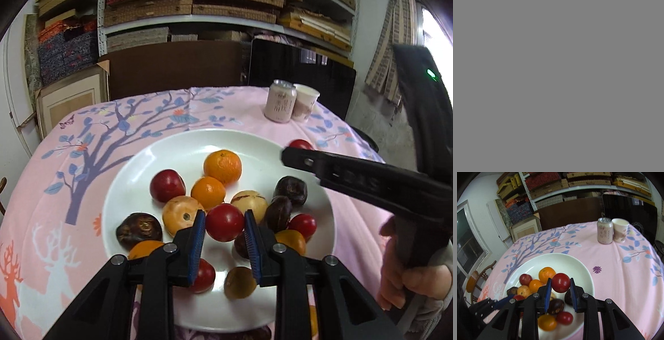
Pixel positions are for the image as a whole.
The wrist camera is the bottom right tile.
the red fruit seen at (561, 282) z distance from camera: 10.5 centimetres.
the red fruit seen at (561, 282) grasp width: 2.7 centimetres.
